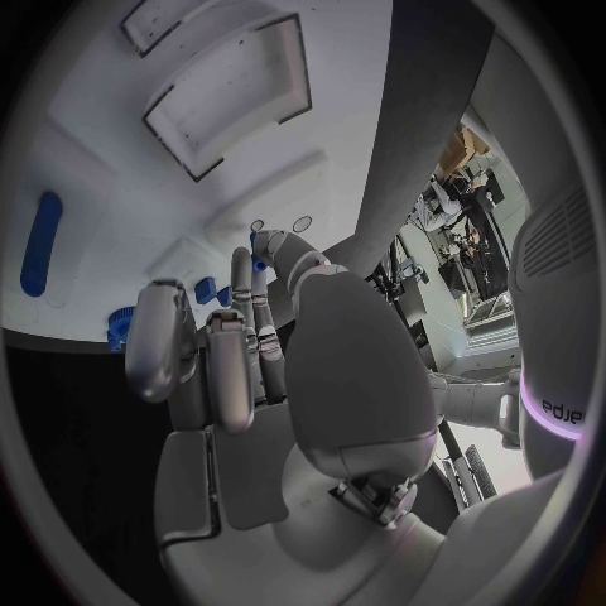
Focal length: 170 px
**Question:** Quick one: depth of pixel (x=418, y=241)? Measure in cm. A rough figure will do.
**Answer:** Approx. 262 cm

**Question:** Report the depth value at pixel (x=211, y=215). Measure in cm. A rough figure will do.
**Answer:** Approx. 11 cm

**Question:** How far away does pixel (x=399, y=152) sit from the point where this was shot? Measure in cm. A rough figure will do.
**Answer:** Approx. 14 cm

